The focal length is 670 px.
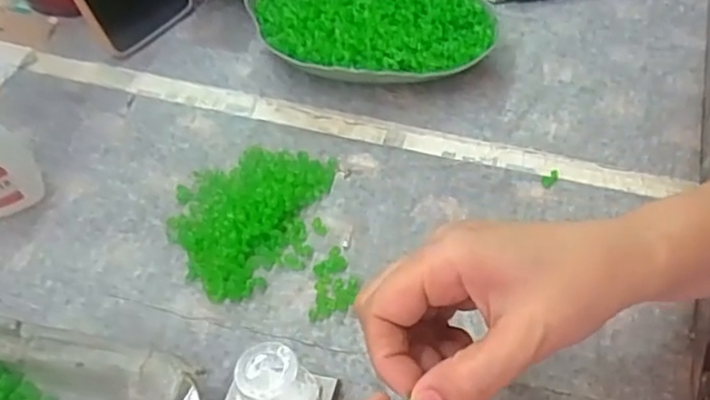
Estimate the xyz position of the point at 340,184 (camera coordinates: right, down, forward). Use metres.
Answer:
(-0.008, -0.009, 0.424)

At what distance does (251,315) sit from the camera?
0.371 meters

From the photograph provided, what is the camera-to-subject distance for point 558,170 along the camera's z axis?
421mm

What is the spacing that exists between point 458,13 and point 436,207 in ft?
0.506

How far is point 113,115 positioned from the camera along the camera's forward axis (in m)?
0.470

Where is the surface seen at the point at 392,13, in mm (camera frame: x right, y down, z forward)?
(28, -129, 480)

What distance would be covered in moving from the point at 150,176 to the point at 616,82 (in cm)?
31.8

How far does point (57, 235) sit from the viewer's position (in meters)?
0.411

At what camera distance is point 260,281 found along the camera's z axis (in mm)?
384

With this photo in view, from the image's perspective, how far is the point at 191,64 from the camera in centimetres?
50.0

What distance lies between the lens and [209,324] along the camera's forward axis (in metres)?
0.369

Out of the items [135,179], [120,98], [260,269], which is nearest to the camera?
[260,269]

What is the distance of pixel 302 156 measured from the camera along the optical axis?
436 mm

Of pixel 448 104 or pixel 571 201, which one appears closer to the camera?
pixel 571 201

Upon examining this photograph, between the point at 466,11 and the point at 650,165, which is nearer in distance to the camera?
the point at 650,165

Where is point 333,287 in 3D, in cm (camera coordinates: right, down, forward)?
(-1.1, 4.9, 37.8)

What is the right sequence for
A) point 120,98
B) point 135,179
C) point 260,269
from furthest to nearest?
point 120,98, point 135,179, point 260,269

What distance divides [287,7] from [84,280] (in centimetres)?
21.8

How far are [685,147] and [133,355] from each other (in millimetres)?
354

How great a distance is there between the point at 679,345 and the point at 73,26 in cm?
45.9

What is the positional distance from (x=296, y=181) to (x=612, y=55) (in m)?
0.253

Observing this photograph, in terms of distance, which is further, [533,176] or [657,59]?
[657,59]

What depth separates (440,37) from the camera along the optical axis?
0.469 m
